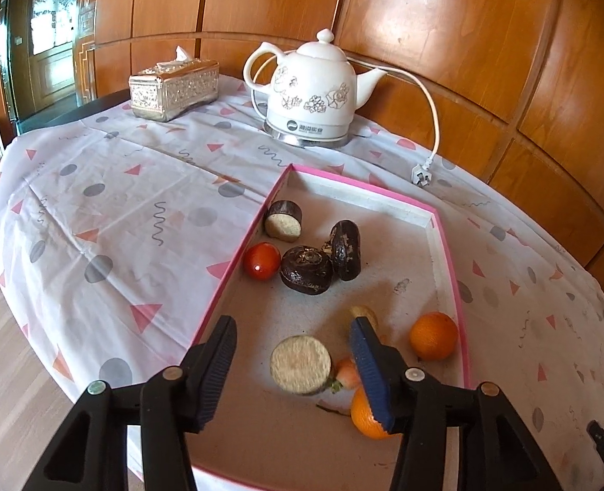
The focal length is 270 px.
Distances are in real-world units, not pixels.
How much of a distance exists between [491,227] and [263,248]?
0.36 metres

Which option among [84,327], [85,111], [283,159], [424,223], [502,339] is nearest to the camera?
[84,327]

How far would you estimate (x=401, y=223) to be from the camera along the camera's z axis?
30.5cm

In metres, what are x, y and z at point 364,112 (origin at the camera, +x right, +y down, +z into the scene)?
(0.127, -0.269, 0.483)

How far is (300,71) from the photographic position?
1.109 ft

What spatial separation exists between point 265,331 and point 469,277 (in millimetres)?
244

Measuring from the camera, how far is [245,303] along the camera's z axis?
19.4 centimetres

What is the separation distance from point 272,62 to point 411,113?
12.32 inches

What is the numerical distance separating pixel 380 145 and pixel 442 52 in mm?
230

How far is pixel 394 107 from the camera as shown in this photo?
1.471 ft

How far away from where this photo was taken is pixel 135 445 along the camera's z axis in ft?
0.37

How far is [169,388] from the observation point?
6.4 centimetres

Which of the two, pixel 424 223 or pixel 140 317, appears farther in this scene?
pixel 424 223

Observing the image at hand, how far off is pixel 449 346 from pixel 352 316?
3.19 inches

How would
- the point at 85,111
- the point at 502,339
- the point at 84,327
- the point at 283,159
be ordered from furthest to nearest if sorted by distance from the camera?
1. the point at 85,111
2. the point at 283,159
3. the point at 502,339
4. the point at 84,327

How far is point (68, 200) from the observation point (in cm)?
23.4

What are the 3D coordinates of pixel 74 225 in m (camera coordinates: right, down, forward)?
(-0.244, -0.024, 0.211)

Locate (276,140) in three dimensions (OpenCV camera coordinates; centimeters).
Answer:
(-3.9, -16.9, 40.7)

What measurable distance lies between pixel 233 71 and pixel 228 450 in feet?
2.37

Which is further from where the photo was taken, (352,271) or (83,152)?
(83,152)

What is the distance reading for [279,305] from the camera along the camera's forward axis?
199 millimetres

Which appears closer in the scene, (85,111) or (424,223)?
(424,223)

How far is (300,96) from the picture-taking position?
0.35 metres
